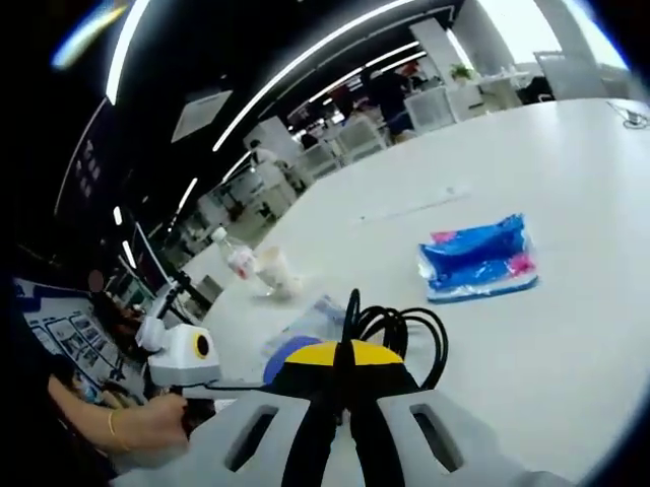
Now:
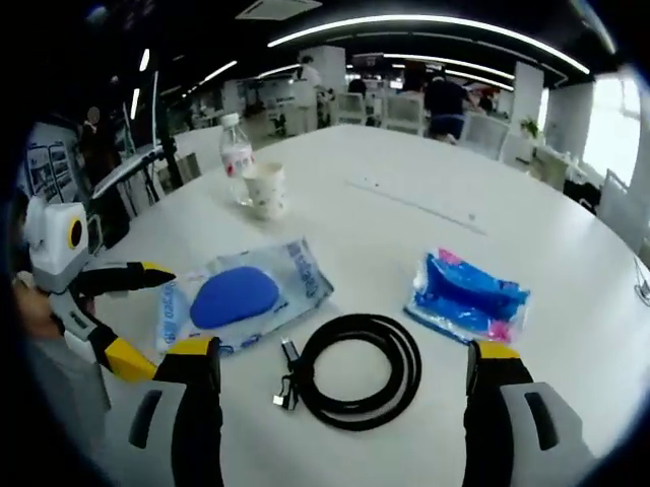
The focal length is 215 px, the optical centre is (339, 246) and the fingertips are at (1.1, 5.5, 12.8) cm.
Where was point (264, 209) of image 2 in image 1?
[285, 289]
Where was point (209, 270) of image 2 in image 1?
[265, 356]
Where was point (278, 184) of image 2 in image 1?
[284, 263]
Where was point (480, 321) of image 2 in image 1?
[497, 267]
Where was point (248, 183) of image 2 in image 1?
[261, 275]
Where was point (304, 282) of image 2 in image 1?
[338, 326]
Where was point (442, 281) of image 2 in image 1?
[447, 259]
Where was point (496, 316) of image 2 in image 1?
[509, 254]
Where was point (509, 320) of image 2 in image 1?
[522, 249]
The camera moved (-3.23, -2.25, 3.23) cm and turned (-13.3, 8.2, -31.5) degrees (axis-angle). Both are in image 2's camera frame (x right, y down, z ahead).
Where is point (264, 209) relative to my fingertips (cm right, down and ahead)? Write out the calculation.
Same point in image 1: (285, 289)
Lens distortion: too large to triangulate
Estimated depth ≈ 32.3 cm
Right of the camera ≈ -11.8 cm
Down from the camera ≈ -5.8 cm
Offset = (right, down, depth) − fingertips = (-11.8, -5.8, 32.3) − (1.1, 5.5, 12.8) = (-12.9, -11.3, 19.5) cm
Is that point where the fingertips would close? no
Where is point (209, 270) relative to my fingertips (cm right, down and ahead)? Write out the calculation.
Same point in image 1: (265, 356)
Lens distortion: too large to triangulate
Estimated depth ≈ 24.5 cm
Right of the camera ≈ -17.1 cm
Down from the camera ≈ 3.2 cm
Offset = (right, down, depth) − fingertips = (-17.1, 3.2, 24.5) − (1.1, 5.5, 12.8) = (-18.2, -2.3, 11.7) cm
Is that point where the fingertips would close? no
